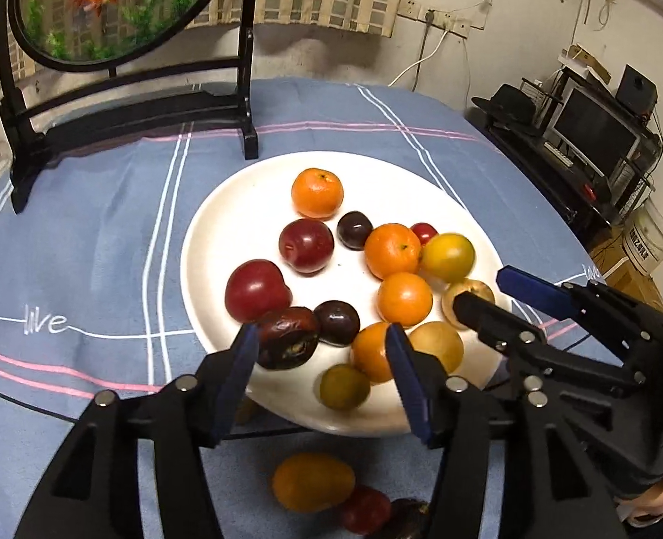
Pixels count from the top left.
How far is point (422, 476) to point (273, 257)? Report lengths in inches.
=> Roughly 7.5 inches.
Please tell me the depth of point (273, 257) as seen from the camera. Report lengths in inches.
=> Roughly 8.7 inches.
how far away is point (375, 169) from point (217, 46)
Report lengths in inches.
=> Roughly 32.7 inches.
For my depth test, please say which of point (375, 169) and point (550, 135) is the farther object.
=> Point (550, 135).
